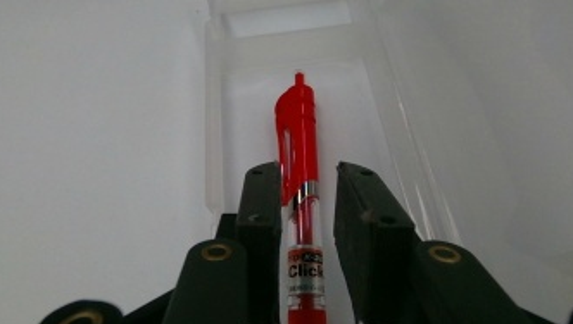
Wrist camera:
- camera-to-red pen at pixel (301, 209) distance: 10.9 cm
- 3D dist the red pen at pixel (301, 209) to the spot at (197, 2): 14.3 cm
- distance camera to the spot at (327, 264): 11.2 cm
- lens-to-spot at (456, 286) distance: 6.1 cm
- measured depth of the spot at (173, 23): 19.1 cm
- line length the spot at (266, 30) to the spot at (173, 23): 4.9 cm
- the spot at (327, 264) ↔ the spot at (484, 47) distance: 13.0 cm
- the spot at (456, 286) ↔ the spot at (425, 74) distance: 12.6 cm
